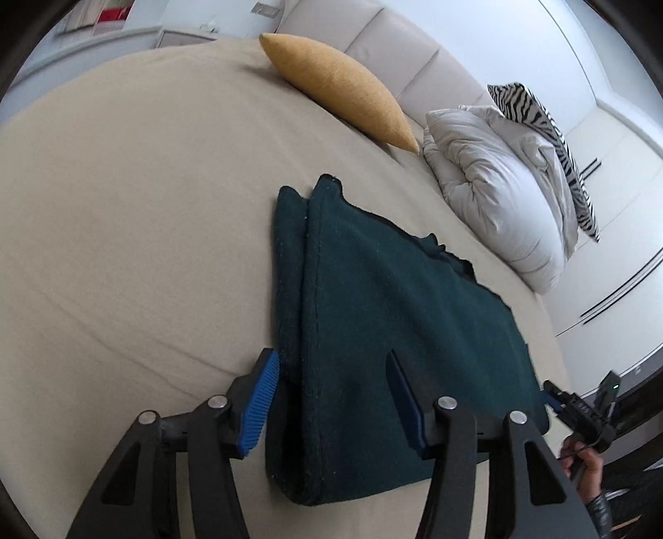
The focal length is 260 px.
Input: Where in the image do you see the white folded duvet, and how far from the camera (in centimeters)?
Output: column 498, row 186, 45.2 centimetres
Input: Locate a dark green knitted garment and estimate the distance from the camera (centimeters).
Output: column 397, row 314, 18.9 centimetres
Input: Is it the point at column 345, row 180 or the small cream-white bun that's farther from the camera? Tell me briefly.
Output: I don't see a small cream-white bun.
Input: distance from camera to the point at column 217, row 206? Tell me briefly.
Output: Approximately 15.6 centimetres.
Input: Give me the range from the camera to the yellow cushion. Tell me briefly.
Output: Approximately 39.2 centimetres.
